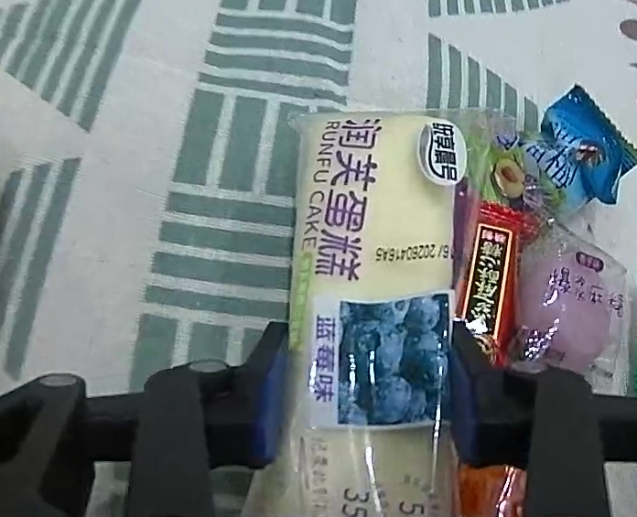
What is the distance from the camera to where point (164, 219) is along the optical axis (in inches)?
8.14

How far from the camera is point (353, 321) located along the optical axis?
136mm

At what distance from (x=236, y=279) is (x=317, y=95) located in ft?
0.253

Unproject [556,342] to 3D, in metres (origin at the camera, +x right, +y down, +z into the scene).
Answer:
(0.069, 0.026, 0.191)

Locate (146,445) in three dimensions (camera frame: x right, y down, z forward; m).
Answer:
(-0.022, 0.024, 0.082)

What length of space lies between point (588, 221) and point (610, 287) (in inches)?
1.67

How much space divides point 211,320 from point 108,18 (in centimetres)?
12.3

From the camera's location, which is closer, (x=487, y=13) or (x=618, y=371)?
(x=618, y=371)

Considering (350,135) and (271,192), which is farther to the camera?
(271,192)

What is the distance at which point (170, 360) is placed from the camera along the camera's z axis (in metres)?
0.189

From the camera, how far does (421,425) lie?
0.423ft

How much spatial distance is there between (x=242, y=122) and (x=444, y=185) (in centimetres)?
10.3

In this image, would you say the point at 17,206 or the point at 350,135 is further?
the point at 17,206

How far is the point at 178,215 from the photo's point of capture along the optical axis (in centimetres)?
20.8

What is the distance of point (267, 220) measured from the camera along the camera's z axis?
213mm

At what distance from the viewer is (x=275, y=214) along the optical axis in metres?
0.215

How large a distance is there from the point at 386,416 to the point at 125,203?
11.5 centimetres

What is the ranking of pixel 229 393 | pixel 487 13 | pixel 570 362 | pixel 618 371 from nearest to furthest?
pixel 229 393
pixel 570 362
pixel 618 371
pixel 487 13

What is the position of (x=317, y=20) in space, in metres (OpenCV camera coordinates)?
(-0.001, -0.092, 0.254)

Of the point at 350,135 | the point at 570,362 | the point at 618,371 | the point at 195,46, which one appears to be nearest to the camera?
the point at 350,135

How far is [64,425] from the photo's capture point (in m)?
0.085

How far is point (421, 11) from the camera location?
0.874 ft

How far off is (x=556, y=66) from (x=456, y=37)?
0.151 ft
